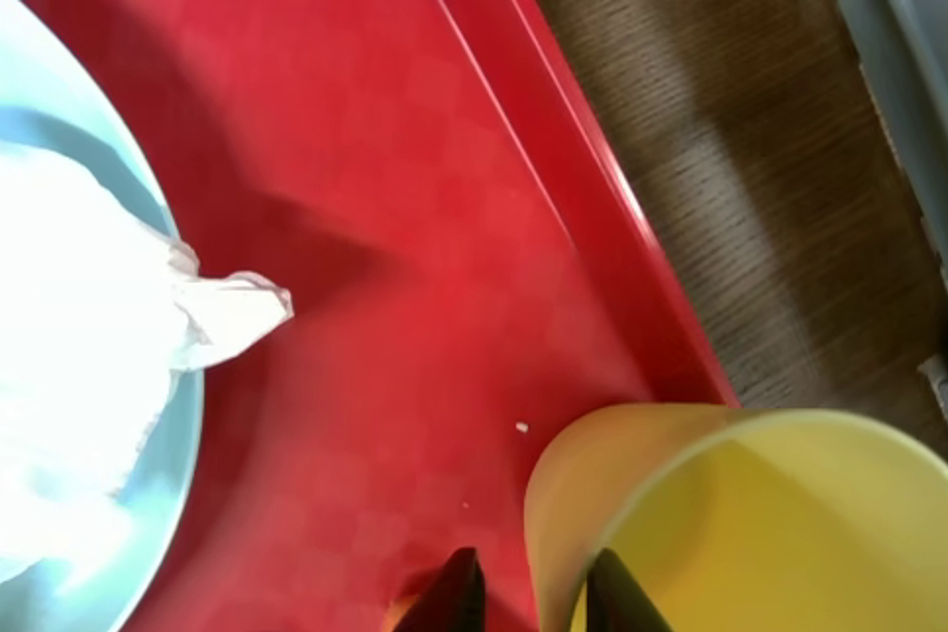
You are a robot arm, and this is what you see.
Query: Tell me if the tool tip is pointed at the light blue bowl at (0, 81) with no more than 50 millimetres of miss.
Result: no
Query: How far should I advance the hand so its fingertips are level with the red tray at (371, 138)? A rough figure will do.
Result: 91 millimetres
Query: Going 100 millimetres along the direction the fingers point: short of the light blue bowl still?
Result: no
Query: Measure the sideways offset of the red tray from the jaws. A rough figure will do.
Result: left 40 millimetres
Query: Measure how far the red tray sits above or below the gripper's centerline in the wrist view. A rough figure will do.
Result: up 52 millimetres
